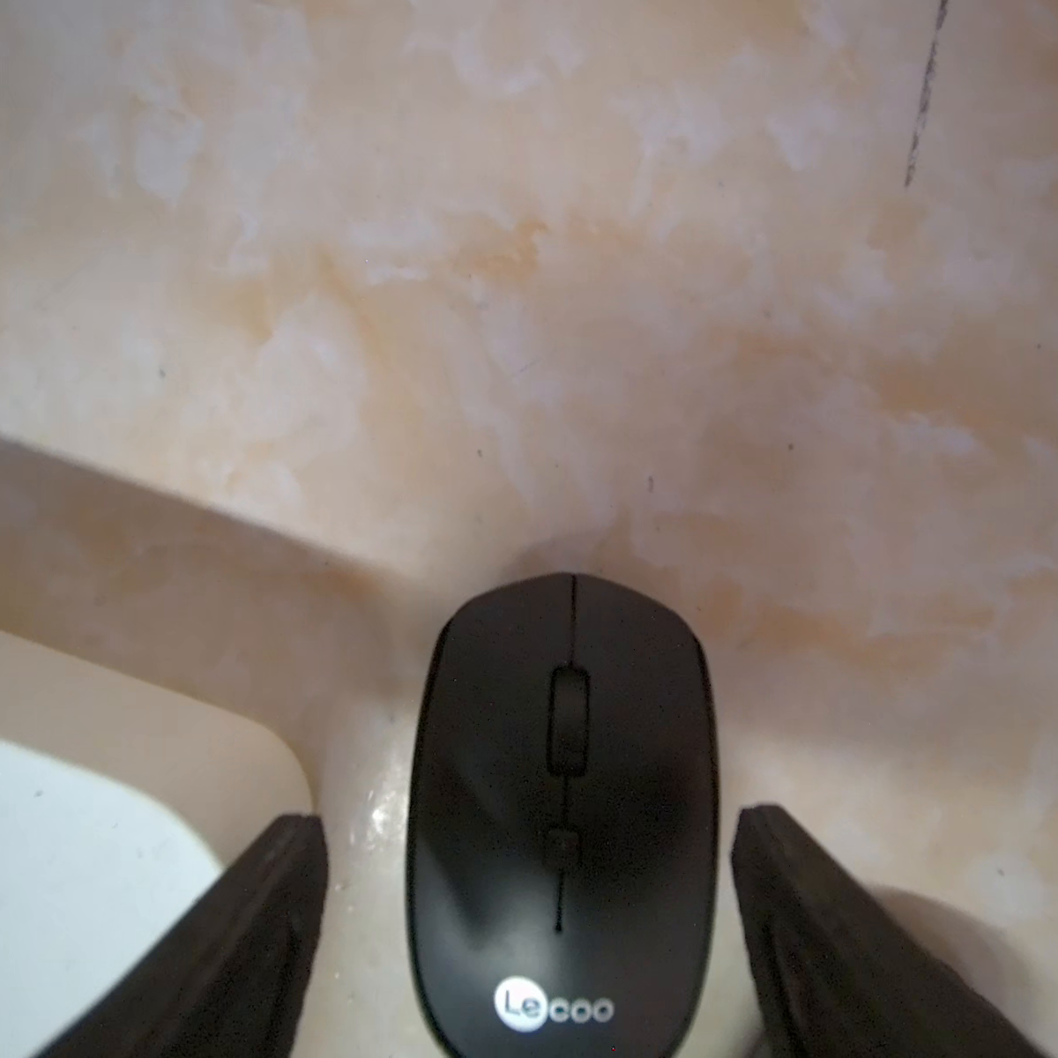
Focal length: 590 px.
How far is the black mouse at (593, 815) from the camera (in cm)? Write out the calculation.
Actual span ≈ 5.3 cm
Opposite edges: (409, 815), (718, 815)
Apparent span = 718 - 409 = 309 px
Distance = focal length × actual span / apparent span = 590 × 5.3 / 309 = 10.1 cm
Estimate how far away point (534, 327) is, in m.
0.12
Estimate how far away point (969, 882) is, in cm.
13.2
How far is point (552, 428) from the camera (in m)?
0.13
